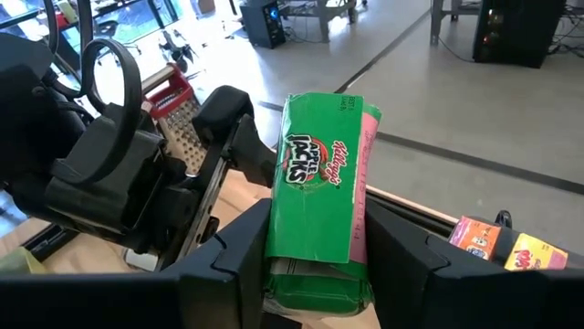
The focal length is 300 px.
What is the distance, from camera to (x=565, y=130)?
1.68 meters

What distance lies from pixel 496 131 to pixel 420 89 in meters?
0.67

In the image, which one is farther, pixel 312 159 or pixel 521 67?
pixel 521 67

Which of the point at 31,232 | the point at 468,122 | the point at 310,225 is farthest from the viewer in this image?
the point at 468,122

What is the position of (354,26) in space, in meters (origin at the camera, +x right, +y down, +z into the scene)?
(0.762, -1.612, 3.507)

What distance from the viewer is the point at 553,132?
168.0cm

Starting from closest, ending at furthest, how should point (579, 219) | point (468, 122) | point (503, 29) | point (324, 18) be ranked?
1. point (579, 219)
2. point (468, 122)
3. point (503, 29)
4. point (324, 18)

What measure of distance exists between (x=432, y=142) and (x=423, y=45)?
1.41 meters

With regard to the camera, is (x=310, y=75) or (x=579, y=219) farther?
(x=310, y=75)

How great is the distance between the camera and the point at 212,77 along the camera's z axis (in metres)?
3.34

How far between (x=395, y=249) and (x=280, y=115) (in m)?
2.38

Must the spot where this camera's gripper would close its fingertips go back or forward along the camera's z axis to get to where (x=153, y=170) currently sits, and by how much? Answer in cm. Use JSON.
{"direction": "forward", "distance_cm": 5.5}

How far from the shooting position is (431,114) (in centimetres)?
203.9

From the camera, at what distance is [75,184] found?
13.1cm

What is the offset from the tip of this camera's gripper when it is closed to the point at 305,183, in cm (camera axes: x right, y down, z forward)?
(-0.6, -1.3, -2.4)

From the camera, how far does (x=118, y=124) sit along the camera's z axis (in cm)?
14.0

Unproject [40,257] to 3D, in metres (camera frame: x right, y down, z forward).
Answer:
(-0.523, 0.199, 0.615)

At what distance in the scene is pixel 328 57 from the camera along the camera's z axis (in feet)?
10.00

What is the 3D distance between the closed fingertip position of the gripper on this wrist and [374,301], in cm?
3.4

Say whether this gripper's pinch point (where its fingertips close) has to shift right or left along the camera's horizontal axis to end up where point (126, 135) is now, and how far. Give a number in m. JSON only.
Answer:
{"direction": "left", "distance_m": 0.086}

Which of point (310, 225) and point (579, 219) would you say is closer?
point (310, 225)

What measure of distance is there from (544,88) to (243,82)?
246.8 centimetres

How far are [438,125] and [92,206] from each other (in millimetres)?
2107

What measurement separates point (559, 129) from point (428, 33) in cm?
166.9

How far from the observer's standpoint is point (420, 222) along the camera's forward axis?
1.586 ft

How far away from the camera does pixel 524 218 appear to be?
1349 mm

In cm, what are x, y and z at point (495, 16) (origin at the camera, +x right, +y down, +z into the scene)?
(147.7, -104.6, 211.8)
